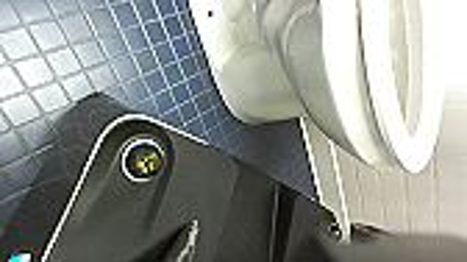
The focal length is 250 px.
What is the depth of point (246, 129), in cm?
80.5
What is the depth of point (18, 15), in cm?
44.9
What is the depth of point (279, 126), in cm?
90.6
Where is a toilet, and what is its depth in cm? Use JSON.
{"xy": [329, 59], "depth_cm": 38.2}
